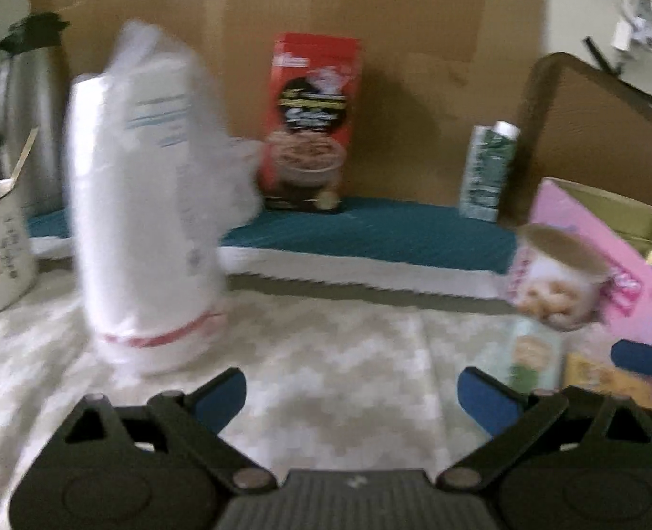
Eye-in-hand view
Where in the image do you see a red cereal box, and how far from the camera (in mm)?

(x=312, y=123), 336 millimeters

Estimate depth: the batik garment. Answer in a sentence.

This photo doesn't show any batik garment.

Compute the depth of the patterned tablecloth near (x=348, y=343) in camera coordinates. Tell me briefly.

212 millimeters.

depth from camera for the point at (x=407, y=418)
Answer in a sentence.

I'd estimate 168 millimeters.

